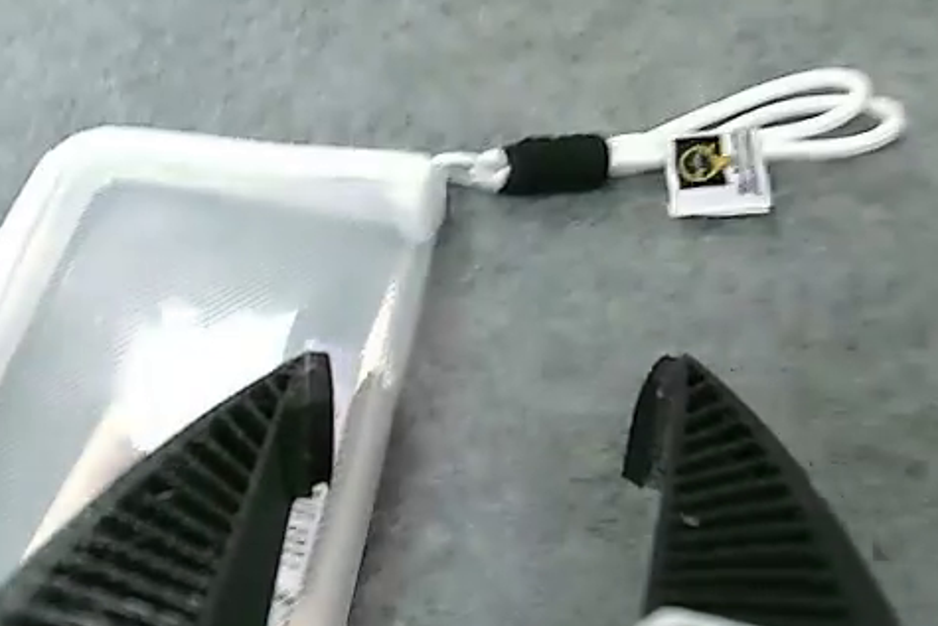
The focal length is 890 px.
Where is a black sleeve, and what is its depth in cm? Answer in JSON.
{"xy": [559, 162], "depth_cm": 25.9}
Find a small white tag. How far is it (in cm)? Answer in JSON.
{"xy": [719, 174], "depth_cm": 26.0}
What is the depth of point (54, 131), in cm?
28.6
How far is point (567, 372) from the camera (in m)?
0.24
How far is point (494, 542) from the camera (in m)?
0.22
